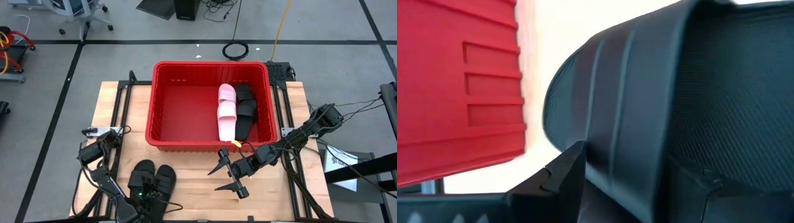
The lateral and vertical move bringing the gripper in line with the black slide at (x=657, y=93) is 0.015 m to the right and 0.035 m up.
